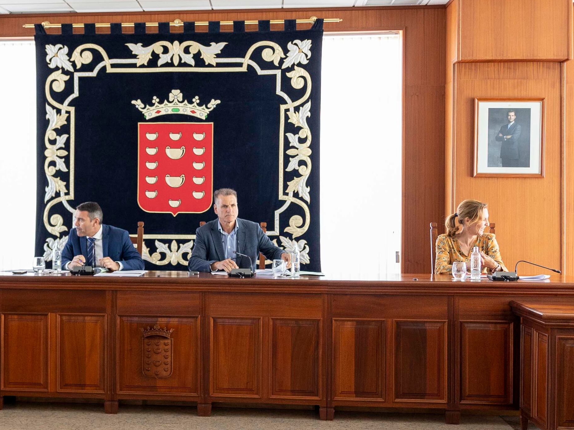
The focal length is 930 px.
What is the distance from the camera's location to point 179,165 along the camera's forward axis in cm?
908

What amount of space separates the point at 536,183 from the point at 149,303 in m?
4.21

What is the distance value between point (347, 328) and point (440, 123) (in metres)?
3.56

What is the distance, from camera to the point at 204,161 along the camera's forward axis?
29.8ft

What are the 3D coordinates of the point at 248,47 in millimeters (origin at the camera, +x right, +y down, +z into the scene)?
(-386, -1629, 9073)

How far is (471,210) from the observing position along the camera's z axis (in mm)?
7049

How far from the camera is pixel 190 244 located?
909 centimetres

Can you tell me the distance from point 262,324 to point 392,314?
0.85 metres

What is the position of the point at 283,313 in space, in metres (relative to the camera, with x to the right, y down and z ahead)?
(-0.04, 0.66, 6.28)

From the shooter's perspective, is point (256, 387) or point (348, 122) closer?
point (256, 387)

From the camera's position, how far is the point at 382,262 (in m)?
9.29

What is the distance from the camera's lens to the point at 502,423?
21.1 ft

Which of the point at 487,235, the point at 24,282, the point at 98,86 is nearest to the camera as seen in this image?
the point at 24,282

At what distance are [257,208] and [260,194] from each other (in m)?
0.13

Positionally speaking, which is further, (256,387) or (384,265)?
(384,265)

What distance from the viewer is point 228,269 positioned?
6683 mm

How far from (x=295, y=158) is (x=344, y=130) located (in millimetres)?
574

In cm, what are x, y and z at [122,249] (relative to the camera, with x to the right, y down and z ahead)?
(-134, 28, 743)

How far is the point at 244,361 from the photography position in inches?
248

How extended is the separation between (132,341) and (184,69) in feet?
11.9

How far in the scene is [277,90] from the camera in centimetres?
908

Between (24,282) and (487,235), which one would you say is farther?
(487,235)

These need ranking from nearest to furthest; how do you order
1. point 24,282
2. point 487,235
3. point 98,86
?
point 24,282 < point 487,235 < point 98,86
